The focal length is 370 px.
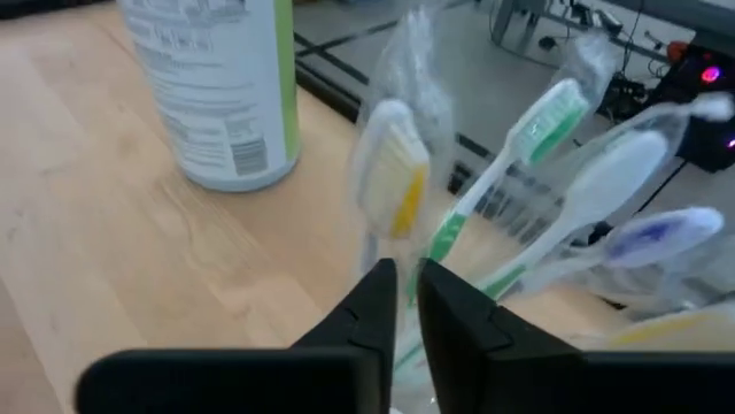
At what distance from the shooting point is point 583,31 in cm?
224.6

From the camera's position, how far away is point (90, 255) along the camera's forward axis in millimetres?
257

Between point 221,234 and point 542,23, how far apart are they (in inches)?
119.45

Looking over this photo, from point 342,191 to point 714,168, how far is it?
7.269 feet

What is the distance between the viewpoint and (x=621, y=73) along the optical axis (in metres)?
2.17

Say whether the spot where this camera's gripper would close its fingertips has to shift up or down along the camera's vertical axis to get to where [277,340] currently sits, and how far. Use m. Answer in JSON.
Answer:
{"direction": "down", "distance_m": 0.064}

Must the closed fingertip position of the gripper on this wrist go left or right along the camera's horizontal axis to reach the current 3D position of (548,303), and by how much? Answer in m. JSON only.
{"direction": "right", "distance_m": 0.119}

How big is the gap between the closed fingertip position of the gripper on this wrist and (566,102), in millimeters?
79

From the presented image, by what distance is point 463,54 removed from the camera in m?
2.33

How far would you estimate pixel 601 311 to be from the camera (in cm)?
26.6

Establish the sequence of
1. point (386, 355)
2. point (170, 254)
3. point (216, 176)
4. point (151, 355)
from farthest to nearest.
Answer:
point (216, 176)
point (170, 254)
point (386, 355)
point (151, 355)

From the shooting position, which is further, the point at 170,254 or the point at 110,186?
the point at 110,186

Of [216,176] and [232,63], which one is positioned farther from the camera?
[216,176]

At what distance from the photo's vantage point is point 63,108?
0.36m

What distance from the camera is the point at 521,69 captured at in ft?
7.48

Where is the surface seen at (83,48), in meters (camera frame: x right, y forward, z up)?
(-0.337, 0.433, 0.188)

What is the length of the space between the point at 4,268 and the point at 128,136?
0.477 feet

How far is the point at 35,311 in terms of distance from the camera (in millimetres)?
229

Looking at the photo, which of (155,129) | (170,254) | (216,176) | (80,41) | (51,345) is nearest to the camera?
(51,345)

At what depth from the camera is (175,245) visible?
0.27 metres

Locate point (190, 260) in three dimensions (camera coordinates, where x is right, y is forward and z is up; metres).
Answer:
(-0.127, 0.263, -0.037)

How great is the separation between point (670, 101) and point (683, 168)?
0.33 metres

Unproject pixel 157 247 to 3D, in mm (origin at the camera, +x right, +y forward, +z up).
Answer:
(-153, 268, -28)

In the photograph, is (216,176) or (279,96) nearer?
(279,96)

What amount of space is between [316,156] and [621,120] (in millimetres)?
2234

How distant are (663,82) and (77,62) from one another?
2.26 metres

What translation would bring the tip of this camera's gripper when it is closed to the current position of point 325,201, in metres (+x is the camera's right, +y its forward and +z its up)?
(-0.047, 0.203, 0.024)
